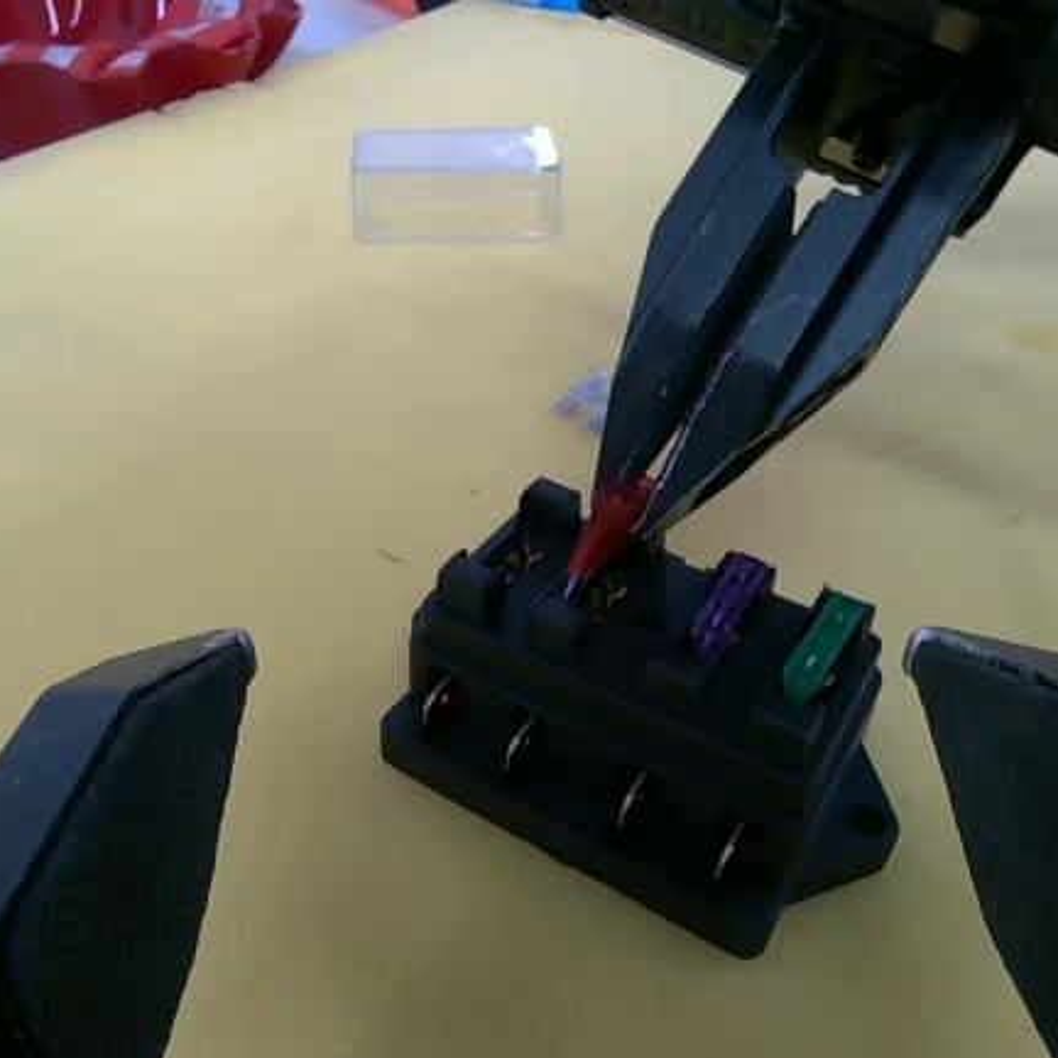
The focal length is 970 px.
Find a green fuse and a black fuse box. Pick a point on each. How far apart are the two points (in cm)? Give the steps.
Green fuse: pixel (809, 667), depth ≈ 12.2 cm
Black fuse box: pixel (662, 765), depth ≈ 12.7 cm
Gap across the image ≈ 2.2 cm
Depth gap = 12.7 - 12.2 = 0.5 cm
Total distance = √(gap across the image² + depth gap²) = √(2.2² + 0.5²) = 2.3 cm
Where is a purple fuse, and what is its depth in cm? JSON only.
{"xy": [743, 576], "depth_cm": 13.3}
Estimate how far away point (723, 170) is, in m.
0.136
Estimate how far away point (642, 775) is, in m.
0.133
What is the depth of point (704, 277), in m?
0.132
